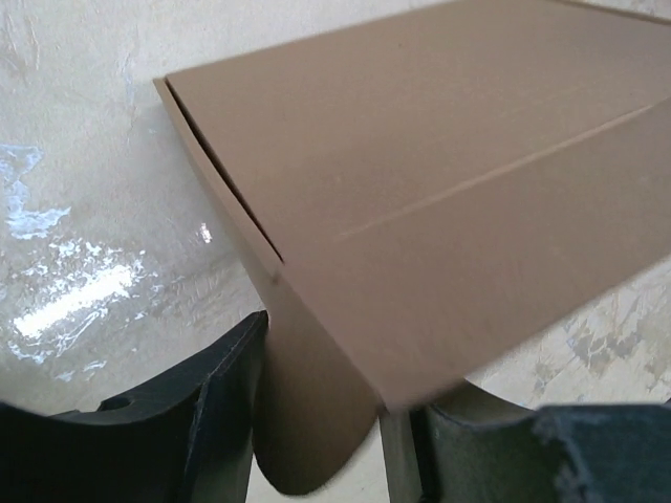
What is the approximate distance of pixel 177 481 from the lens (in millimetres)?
65

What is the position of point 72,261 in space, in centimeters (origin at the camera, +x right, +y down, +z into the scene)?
(-16.6, 0.4, 24.9)

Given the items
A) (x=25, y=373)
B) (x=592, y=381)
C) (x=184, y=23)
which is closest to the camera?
(x=25, y=373)

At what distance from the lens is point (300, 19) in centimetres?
29.5

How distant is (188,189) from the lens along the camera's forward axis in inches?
10.63

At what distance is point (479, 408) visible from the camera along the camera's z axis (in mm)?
70

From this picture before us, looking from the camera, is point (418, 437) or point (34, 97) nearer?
point (418, 437)

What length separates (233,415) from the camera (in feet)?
0.321

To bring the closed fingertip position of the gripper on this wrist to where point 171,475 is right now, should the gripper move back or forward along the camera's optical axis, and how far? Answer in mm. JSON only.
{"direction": "back", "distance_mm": 86}

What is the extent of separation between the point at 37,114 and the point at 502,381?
1.277ft

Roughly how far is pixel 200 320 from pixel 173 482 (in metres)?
0.220

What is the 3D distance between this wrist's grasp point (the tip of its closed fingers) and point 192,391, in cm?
7.2

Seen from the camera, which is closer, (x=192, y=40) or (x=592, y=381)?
(x=192, y=40)

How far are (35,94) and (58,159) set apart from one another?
40 mm

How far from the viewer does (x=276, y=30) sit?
0.949 ft

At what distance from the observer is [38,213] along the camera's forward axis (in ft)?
0.798

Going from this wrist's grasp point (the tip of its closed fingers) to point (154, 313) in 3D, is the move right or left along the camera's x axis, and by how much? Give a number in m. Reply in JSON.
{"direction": "left", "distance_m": 0.113}

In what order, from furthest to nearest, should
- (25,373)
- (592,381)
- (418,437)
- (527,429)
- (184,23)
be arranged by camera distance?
(592,381)
(184,23)
(25,373)
(418,437)
(527,429)

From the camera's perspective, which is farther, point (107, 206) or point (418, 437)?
point (107, 206)

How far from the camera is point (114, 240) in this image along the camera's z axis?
0.841 feet

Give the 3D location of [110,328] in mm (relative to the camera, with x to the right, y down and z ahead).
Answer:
(-146, 46, 255)

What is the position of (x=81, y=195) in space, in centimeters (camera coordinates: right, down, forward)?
(-16.2, -3.7, 25.1)

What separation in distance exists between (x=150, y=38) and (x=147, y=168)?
0.085 meters

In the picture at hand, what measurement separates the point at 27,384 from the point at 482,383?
323mm

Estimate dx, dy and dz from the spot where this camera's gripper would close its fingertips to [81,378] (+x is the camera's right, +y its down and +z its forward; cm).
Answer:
(-15.3, 5.2, 10.2)

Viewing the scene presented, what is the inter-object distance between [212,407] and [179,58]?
10.26 inches

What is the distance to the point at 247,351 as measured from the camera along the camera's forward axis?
11.3 centimetres
